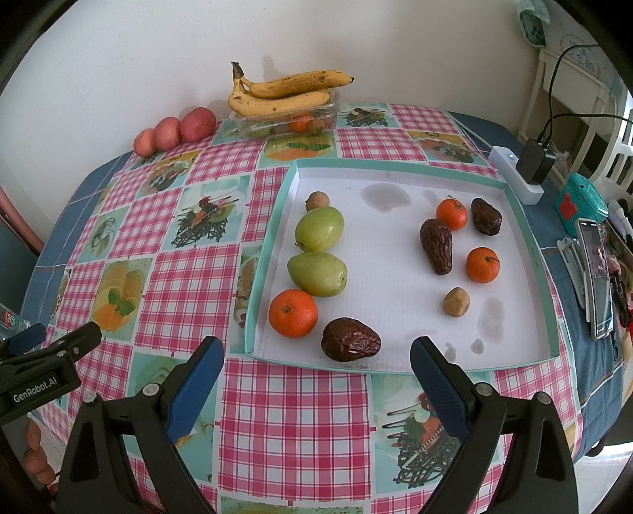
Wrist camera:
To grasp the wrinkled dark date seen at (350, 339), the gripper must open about 4.4 cm.
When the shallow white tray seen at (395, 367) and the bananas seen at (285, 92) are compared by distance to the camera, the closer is the shallow white tray.
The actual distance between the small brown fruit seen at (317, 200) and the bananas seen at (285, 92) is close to 25.9 cm.
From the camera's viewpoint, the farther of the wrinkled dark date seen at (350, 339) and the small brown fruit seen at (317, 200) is the small brown fruit.
